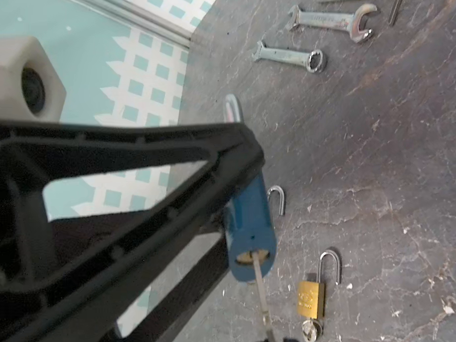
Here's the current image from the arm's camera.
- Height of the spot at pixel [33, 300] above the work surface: 187 mm
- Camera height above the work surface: 188 mm
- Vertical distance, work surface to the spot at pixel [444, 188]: 0 mm
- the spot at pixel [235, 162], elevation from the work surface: 147 mm
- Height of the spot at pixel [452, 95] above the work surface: 0 mm
